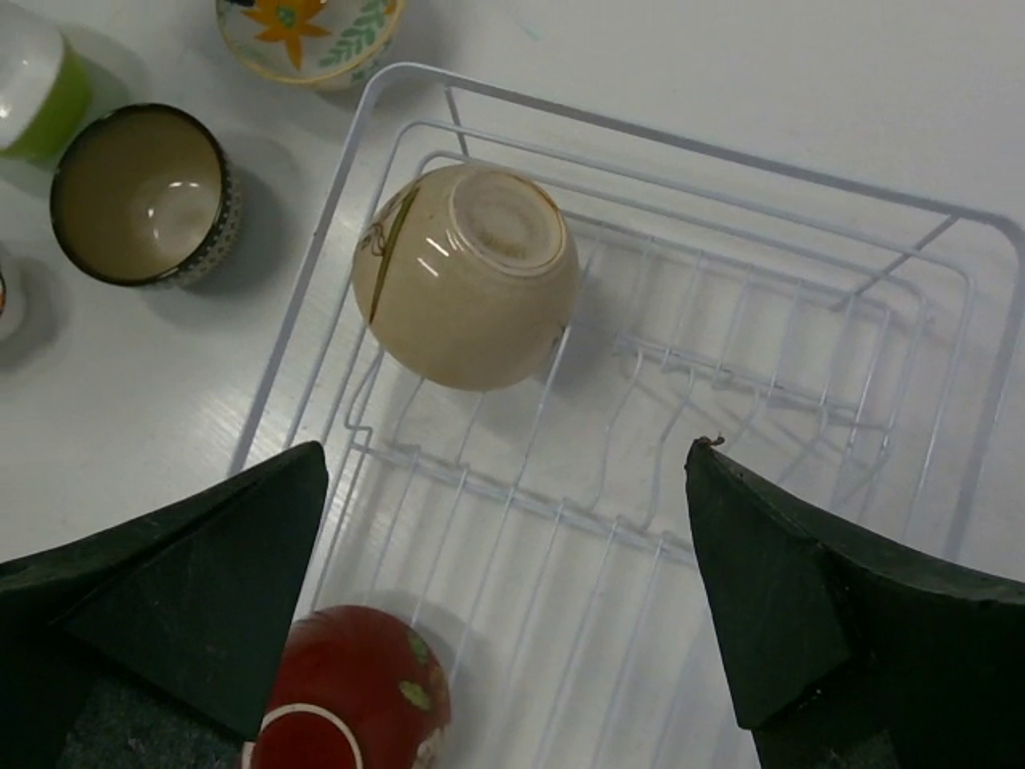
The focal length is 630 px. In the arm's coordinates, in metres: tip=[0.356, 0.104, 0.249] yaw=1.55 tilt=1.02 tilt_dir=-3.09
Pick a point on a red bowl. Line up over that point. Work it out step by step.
Red bowl: pixel (361, 688)
Spot straight below the gripper: (567, 465)
Gap right in the image ≈ -0.096 m
Gap up in the image ≈ -0.109 m
Image right, in the arm's axes = (cos(yaw), sin(yaw)) = (cos(1.55), sin(1.55)) = (0.021, 1.000)
Image up, in the arm's axes = (-sin(yaw), cos(yaw)) = (-1.000, 0.021)
Move = gap right × image right + gap up × image up = -0.096 × (0.021, 1.000) + (-0.109) × (-1.000, 0.021) = (0.107, -0.098) m
Target = tip + move = (0.356, 0.104) + (0.107, -0.098) = (0.463, 0.006) m
Length of the move = √(0.107² + (-0.098)²) = 0.145 m
Already lined up (within 0.02 m)? 0.145 ≥ 0.02, so no
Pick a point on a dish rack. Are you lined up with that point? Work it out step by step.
Dish rack: pixel (817, 319)
Spot straight below the gripper: (567, 465)
Gap right in the image ≈ 0.151 m
Gap up in the image ≈ 0.086 m
Image right, in the arm's axes = (cos(yaw), sin(yaw)) = (cos(1.55), sin(1.55)) = (0.021, 1.000)
Image up, in the arm's axes = (-sin(yaw), cos(yaw)) = (-1.000, 0.021)
Move = gap right × image right + gap up × image up = 0.151 × (0.021, 1.000) + 0.086 × (-1.000, 0.021) = (-0.083, 0.153) m
Target = tip + move = (0.356, 0.104) + (-0.083, 0.153) = (0.273, 0.257) m
Length of the move = √((-0.083)² + 0.153²) = 0.174 m
Lined up (within 0.02 m)? 0.174 ≥ 0.02, so no
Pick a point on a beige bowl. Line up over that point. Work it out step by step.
Beige bowl: pixel (465, 265)
Spot straight below the gripper: (567, 465)
Gap right in the image ≈ -0.036 m
Gap up in the image ≈ 0.085 m
Image right, in the arm's axes = (cos(yaw), sin(yaw)) = (cos(1.55), sin(1.55)) = (0.021, 1.000)
Image up, in the arm's axes = (-sin(yaw), cos(yaw)) = (-1.000, 0.021)
Move = gap right × image right + gap up × image up = -0.036 × (0.021, 1.000) + 0.085 × (-1.000, 0.021) = (-0.086, -0.034) m
Target = tip + move = (0.356, 0.104) + (-0.086, -0.034) = (0.270, 0.070) m
Length of the move = √((-0.086)² + (-0.034)²) = 0.092 m
Already lined up (within 0.02 m)? 0.092 ≥ 0.02, so no
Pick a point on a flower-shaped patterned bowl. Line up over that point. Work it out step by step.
Flower-shaped patterned bowl: pixel (314, 44)
Spot straight below the gripper: (567, 465)
Gap right in the image ≈ -0.167 m
Gap up in the image ≈ 0.282 m
Image right, in the arm's axes = (cos(yaw), sin(yaw)) = (cos(1.55), sin(1.55)) = (0.021, 1.000)
Image up, in the arm's axes = (-sin(yaw), cos(yaw)) = (-1.000, 0.021)
Move = gap right × image right + gap up × image up = -0.167 × (0.021, 1.000) + 0.282 × (-1.000, 0.021) = (-0.286, -0.161) m
Target = tip + move = (0.356, 0.104) + (-0.286, -0.161) = (0.070, -0.057) m
Length of the move = √((-0.286)² + (-0.161)²) = 0.328 m
Already lined up (within 0.02 m)? 0.328 ≥ 0.02, so no
